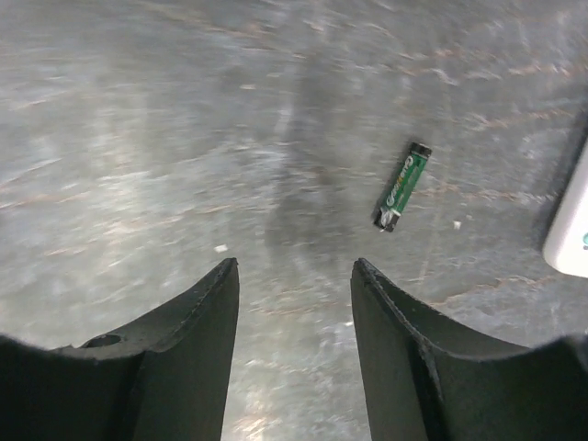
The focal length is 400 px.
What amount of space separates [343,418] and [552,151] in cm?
18.2

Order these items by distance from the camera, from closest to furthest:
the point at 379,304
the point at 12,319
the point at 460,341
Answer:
1. the point at 460,341
2. the point at 379,304
3. the point at 12,319

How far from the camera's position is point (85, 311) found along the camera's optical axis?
0.197 metres

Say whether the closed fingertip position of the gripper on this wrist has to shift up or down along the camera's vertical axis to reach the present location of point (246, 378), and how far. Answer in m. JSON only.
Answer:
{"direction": "down", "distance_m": 0.069}

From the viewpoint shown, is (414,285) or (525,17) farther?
(414,285)

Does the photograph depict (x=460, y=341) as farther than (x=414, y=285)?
No

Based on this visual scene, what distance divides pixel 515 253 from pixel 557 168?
0.153 ft

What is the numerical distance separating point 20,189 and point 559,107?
25.0 centimetres

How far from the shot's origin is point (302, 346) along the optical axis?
0.697ft

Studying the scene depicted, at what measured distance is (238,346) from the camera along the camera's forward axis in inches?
8.24

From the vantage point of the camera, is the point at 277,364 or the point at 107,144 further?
the point at 277,364

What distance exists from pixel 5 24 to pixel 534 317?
11.35 inches

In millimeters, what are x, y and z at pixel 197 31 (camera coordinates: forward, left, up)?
(164, 40, 78)

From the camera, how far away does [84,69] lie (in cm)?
16.4

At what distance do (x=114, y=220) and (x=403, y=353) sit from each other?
0.153m

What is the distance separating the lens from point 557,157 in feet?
0.629

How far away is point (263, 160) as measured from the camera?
18.1 centimetres

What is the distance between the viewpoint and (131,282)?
0.194 metres

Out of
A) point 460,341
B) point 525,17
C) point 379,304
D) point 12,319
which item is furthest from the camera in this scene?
point 12,319

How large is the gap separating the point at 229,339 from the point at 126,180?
94 mm

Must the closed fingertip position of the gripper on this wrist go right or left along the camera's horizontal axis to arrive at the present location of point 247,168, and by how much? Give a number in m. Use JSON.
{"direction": "left", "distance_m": 0.022}

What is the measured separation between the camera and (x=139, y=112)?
17.1 cm

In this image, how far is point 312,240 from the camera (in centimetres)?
19.5

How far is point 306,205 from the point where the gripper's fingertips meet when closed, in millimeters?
47

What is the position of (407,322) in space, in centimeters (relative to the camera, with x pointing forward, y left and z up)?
(8.5, -2.4, -2.2)

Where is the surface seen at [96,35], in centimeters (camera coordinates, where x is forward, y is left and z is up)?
(16.1, 8.0, 7.5)

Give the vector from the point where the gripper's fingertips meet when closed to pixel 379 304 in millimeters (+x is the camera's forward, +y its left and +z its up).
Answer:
(-51, -21, -4)
